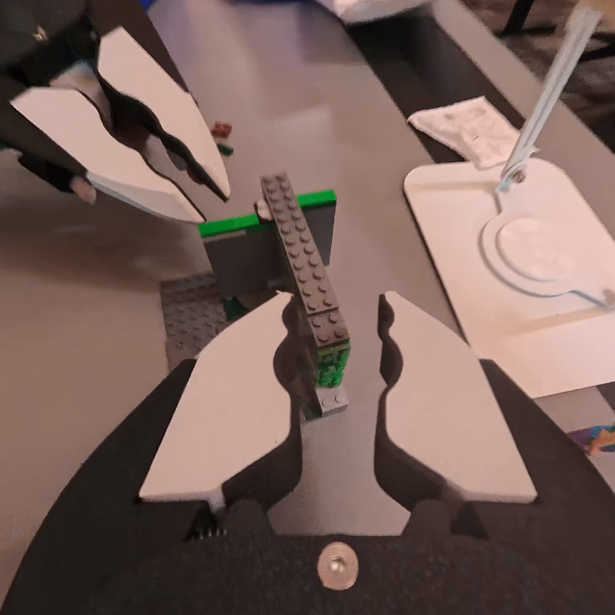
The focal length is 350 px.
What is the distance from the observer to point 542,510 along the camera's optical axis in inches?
2.17

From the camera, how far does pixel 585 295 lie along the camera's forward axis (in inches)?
10.08

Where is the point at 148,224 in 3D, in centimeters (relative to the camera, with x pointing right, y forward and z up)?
(-12.3, 29.6, 6.5)

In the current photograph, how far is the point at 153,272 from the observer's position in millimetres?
272

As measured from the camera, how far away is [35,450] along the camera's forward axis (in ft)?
0.69

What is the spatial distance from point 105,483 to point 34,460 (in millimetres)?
189

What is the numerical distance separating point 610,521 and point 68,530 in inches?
3.52

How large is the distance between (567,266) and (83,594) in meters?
0.33

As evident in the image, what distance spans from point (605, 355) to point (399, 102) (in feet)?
1.06

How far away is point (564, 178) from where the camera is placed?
0.32 meters

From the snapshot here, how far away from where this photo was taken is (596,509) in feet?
0.18

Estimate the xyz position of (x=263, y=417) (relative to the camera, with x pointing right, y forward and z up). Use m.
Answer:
(-0.009, 0.077, -0.024)

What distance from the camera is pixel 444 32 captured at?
46.9 cm

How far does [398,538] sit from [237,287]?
0.673 ft

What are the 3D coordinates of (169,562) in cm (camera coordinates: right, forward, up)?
(-1.9, 5.0, -3.6)

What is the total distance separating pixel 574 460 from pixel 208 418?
75 mm

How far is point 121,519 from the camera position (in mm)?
60

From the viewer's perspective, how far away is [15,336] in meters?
0.25
